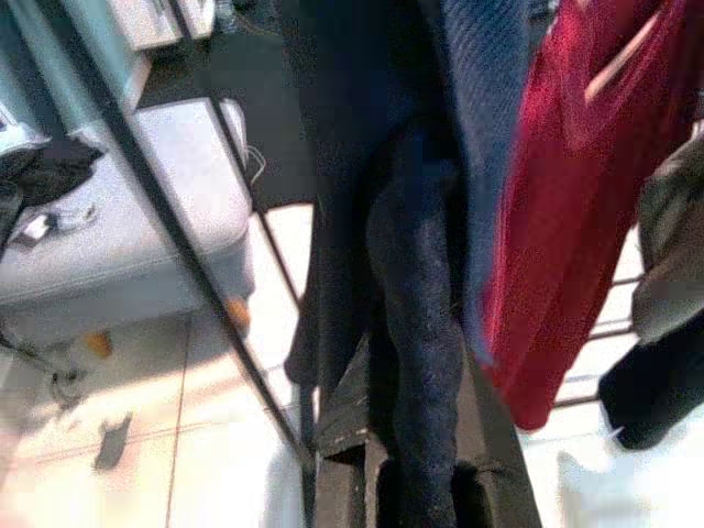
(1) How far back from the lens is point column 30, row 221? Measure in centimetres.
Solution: 78.7 centimeters.
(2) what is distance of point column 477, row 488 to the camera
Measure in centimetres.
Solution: 6.1 centimeters.
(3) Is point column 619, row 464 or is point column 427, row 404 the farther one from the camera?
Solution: Point column 619, row 464.
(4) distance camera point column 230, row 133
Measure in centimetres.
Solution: 58.7 centimeters.
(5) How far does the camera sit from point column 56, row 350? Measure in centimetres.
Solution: 94.3 centimeters.
